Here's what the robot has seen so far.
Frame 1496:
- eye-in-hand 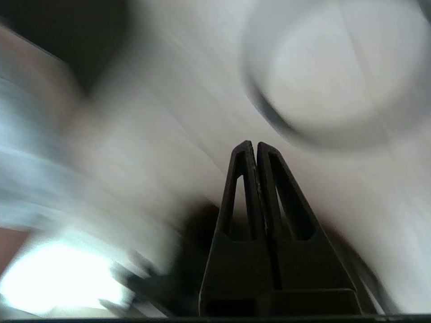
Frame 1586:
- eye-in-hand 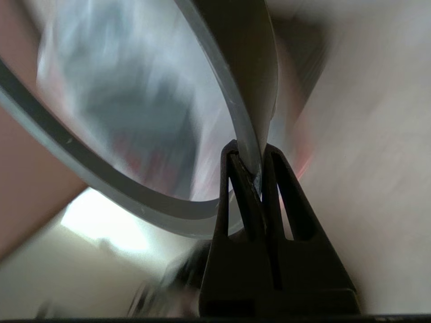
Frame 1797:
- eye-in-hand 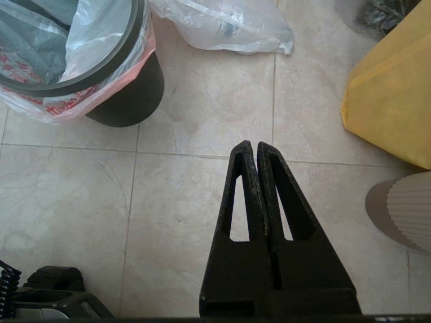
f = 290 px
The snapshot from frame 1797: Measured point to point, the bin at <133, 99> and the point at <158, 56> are 210 mm apart.
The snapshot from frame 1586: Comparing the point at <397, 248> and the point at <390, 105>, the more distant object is the point at <397, 248>.
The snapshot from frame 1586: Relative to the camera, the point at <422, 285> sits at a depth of 590 mm.
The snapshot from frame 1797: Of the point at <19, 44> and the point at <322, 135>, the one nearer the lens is the point at <19, 44>.
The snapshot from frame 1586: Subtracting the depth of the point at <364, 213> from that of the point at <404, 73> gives -189 mm.
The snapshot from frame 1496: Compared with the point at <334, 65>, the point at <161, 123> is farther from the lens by 133 mm.
